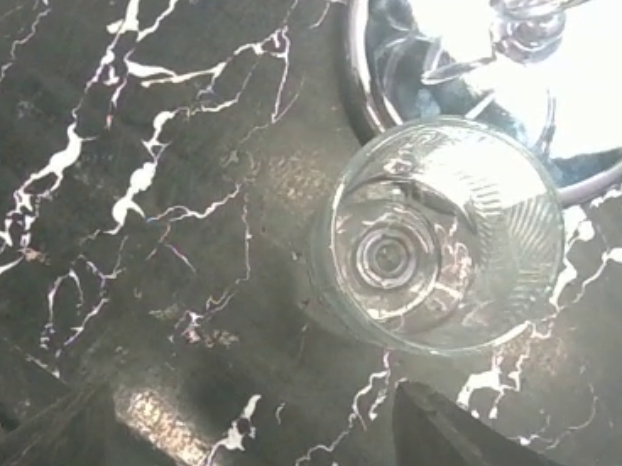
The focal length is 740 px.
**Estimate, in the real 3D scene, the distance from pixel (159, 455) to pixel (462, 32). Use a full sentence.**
Pixel (462, 32) lies at a distance from pixel (159, 455) of about 22.2 centimeters.

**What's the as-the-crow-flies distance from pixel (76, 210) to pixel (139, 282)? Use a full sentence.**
Going straight from pixel (76, 210) to pixel (139, 282) covers 4.1 centimeters.

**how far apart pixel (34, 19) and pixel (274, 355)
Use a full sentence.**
In the real scene, pixel (34, 19) and pixel (274, 355) are separated by 17.7 centimeters, point to point.

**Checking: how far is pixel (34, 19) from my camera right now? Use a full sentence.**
In this image, the depth of pixel (34, 19) is roughly 31.7 centimeters.

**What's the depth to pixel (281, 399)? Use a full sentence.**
From the viewpoint of this photo, pixel (281, 399) is 30.9 centimeters away.

